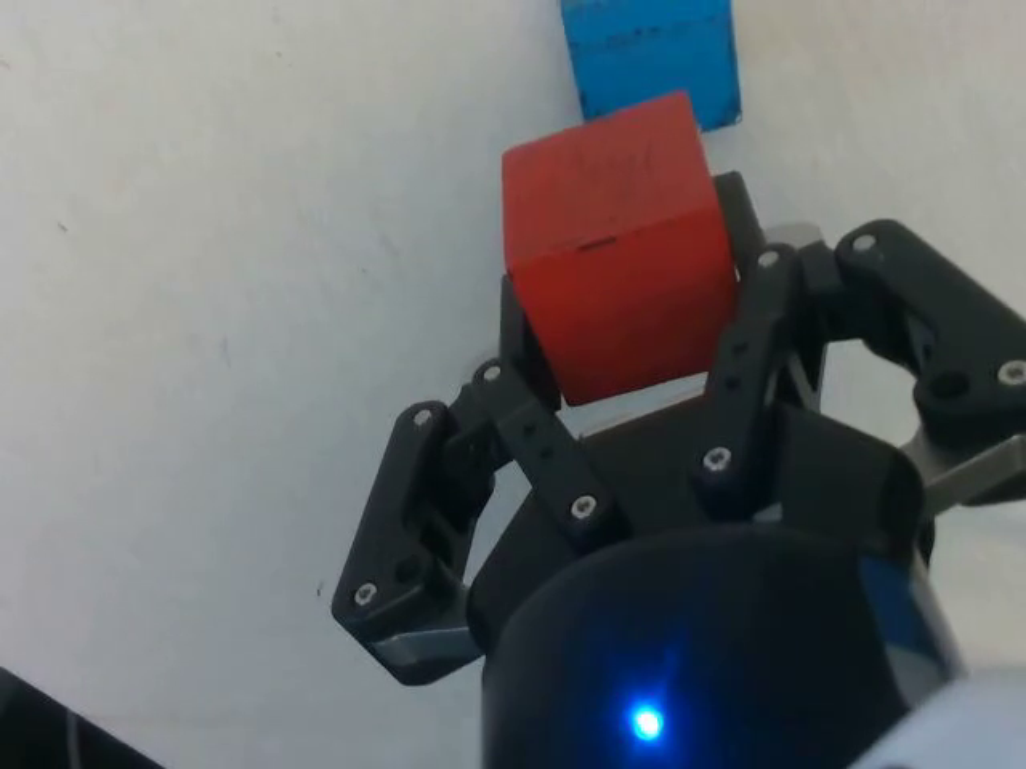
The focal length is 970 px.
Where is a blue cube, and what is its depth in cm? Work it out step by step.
Pixel: (651, 55)
Edges: (571, 65), (736, 65)
Size in pixels = 736 - 571 = 165 px
Real size ~ 5.0 cm
Distance = focal length * real size / size in pixels = 970 * 5.0 / 165 = 29.4 cm
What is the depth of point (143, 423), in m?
0.48
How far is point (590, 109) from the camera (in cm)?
31.2
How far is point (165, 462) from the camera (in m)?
0.49
